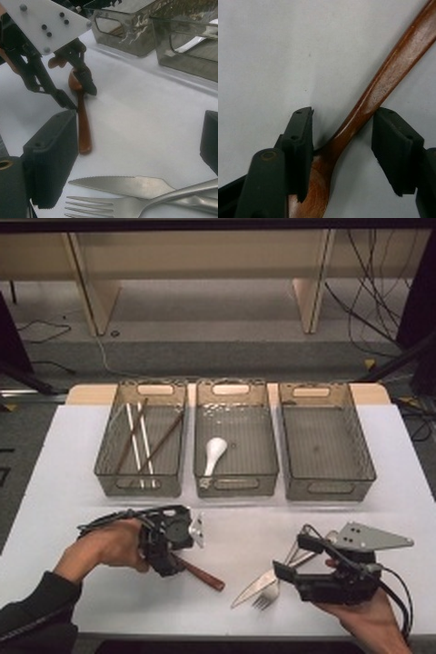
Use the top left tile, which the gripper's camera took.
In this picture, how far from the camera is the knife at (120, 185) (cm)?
approx. 18.5 centimeters

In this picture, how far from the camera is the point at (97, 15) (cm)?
approx. 36.3 centimeters

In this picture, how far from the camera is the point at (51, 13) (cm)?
approx. 18.1 centimeters

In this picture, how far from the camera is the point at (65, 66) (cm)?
approx. 39.6 centimeters

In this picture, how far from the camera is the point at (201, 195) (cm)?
approx. 15.5 centimeters

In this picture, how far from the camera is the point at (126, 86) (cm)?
approx. 29.6 centimeters

